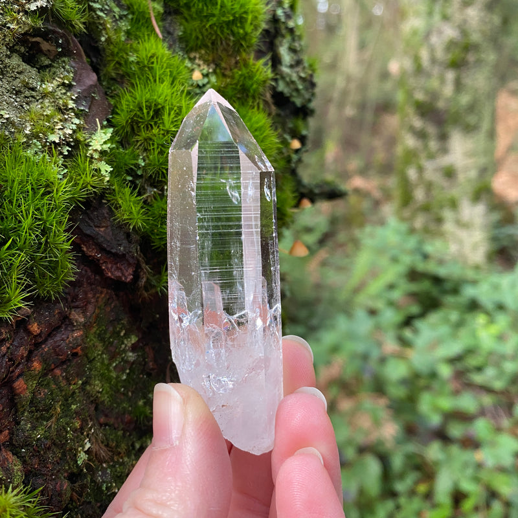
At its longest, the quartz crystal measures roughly 8.5 cm.
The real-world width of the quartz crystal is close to 2.5 cm.
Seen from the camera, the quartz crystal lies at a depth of 12.4 cm.
